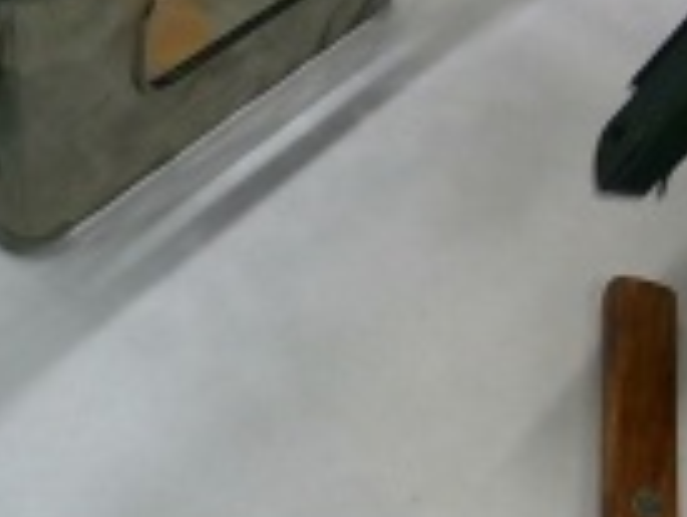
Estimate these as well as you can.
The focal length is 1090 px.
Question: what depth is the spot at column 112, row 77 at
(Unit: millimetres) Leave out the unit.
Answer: 227

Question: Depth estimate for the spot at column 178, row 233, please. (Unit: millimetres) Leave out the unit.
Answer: 260

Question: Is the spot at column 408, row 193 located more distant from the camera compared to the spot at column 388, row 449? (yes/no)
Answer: yes

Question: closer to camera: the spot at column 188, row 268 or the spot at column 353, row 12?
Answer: spot at column 188, row 268

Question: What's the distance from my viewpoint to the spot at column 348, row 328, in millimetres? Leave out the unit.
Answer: 251

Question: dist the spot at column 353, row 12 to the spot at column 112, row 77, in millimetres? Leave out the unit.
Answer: 102

